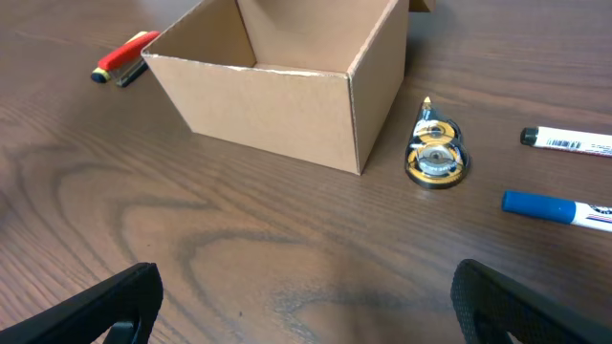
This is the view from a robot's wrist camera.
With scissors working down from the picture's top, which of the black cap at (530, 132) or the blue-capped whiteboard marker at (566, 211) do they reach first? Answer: the black cap
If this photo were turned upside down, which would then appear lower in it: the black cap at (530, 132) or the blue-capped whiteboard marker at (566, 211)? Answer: the black cap
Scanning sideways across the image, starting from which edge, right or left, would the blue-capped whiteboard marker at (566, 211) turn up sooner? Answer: right
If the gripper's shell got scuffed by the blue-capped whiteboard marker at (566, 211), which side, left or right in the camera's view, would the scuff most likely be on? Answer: right
